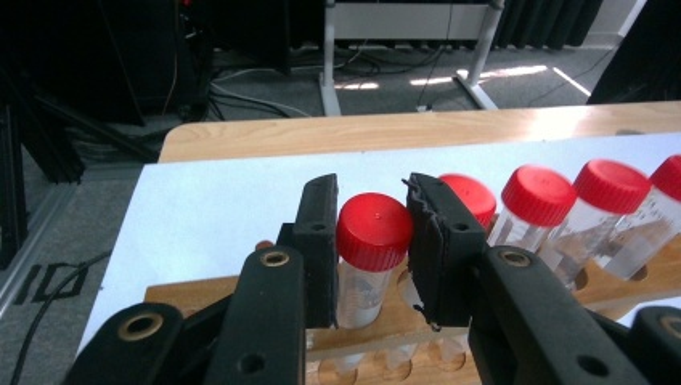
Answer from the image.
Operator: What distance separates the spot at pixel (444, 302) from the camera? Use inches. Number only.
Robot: 3.1
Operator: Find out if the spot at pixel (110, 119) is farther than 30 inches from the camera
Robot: Yes.
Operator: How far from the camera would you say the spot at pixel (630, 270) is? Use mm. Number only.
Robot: 146
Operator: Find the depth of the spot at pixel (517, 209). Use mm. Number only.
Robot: 116
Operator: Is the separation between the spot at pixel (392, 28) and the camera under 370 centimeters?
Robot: Yes.
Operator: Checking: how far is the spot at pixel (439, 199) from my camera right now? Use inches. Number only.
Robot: 3.3
